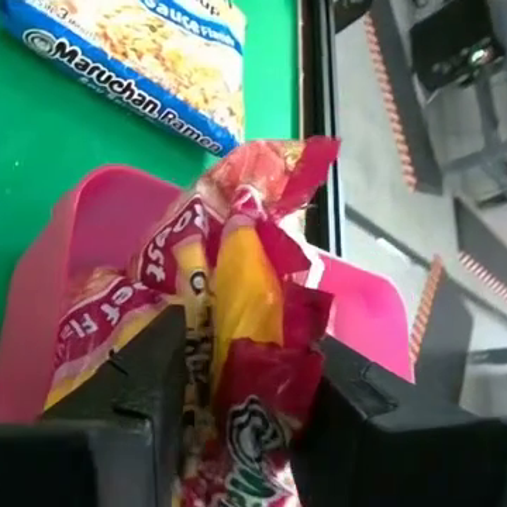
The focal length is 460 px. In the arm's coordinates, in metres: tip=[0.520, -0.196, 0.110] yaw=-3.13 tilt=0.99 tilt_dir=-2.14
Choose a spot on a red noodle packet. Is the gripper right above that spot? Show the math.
Red noodle packet: pixel (230, 331)
Going straight down, the gripper lands at: (52, 376)
Gap right in the image ≈ -0.018 m (measured parallel to the ground, though from here the point appears right of the landing spot)
Gap up in the image ≈ -0.007 m (measured parallel to the ground, though from here the point appears above the landing spot)
Image right, in the arm's axes = (cos(yaw), sin(yaw)) = (cos(-3.13), sin(-3.13)) = (-1.000, -0.012)
Image up, in the arm's axes = (-sin(yaw), cos(yaw)) = (0.012, -1.000)
Move = gap right × image right + gap up × image up = -0.018 × (-1.000, -0.012) + (-0.007) × (0.012, -1.000) = (0.018, 0.007) m
New position = tip + move = (0.520, -0.196) + (0.018, 0.007) = (0.538, -0.189) m
Distance to move = √(0.018² + 0.007²) = 0.019 m
Lined up (within 0.02 m)? 0.019 < 0.02, so yes
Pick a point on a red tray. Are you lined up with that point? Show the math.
Red tray: pixel (47, 302)
Going straight down, the gripper lands at: (52, 376)
Gap right in the image ≈ -0.029 m
Gap up in the image ≈ 0.012 m
Image right, in the arm's axes = (cos(yaw), sin(yaw)) = (cos(-3.13), sin(-3.13)) = (-1.000, -0.012)
Image up, in the arm's axes = (-sin(yaw), cos(yaw)) = (0.012, -1.000)
Move = gap right × image right + gap up × image up = -0.029 × (-1.000, -0.012) + 0.012 × (0.012, -1.000) = (0.029, -0.012) m
New position = tip + move = (0.520, -0.196) + (0.029, -0.012) = (0.549, -0.208) m
Distance to move = √(0.029² + (-0.012)²) = 0.031 m
Lined up (within 0.02 m)? 0.031 ≥ 0.02, so no
